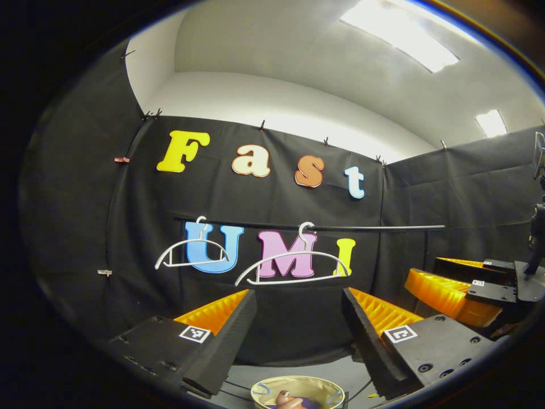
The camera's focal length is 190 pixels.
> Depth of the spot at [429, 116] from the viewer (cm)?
153.6 centimeters
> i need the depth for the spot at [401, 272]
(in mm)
868 millimeters
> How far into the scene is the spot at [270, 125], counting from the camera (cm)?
120.5 centimeters
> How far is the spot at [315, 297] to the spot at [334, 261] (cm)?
28.1 centimeters
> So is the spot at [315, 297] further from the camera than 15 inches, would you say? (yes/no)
Yes
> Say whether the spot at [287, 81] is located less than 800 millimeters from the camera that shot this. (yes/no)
No
